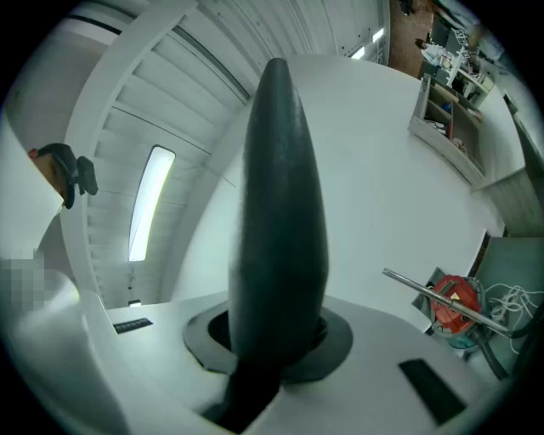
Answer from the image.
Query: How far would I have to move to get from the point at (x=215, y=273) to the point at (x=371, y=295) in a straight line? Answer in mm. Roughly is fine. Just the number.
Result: 1247
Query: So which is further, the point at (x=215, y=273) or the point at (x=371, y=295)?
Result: point at (x=215, y=273)
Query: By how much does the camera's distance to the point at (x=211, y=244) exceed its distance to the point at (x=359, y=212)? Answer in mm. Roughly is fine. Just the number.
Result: 493
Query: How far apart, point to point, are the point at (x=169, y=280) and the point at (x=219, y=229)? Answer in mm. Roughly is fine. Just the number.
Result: 1452
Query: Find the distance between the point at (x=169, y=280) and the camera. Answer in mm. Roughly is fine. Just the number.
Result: 1543
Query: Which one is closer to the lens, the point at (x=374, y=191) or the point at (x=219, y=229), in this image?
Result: point at (x=374, y=191)
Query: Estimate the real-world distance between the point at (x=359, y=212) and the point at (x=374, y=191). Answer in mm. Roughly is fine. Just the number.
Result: 160
